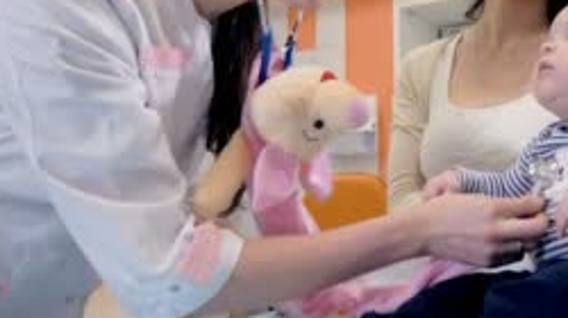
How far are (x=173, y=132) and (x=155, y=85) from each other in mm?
136

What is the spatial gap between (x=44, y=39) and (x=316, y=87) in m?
0.34

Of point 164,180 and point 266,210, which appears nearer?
point 164,180

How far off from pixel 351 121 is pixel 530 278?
30cm

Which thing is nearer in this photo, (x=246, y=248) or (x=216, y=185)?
(x=246, y=248)

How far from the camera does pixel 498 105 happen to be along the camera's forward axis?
1.20 m

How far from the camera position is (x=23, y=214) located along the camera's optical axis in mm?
830

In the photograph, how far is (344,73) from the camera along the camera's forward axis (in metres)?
3.44

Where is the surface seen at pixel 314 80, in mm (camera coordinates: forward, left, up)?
(843, -47, 112)

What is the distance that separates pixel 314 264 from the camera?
68 cm

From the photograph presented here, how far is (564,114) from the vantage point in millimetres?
823

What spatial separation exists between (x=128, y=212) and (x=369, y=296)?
16.7 inches

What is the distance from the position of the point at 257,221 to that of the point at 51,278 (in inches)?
11.4

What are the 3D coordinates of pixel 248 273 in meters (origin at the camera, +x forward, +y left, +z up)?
(0.68, 0.03, -0.12)

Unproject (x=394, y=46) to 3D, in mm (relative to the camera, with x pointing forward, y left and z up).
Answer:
(3224, -617, 623)

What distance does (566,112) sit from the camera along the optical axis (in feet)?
2.68

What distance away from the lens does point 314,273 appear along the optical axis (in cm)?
68

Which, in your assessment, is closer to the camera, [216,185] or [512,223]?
[512,223]

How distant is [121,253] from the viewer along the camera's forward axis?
0.66 metres

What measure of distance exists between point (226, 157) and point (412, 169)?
0.61m

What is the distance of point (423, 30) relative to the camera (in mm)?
3350
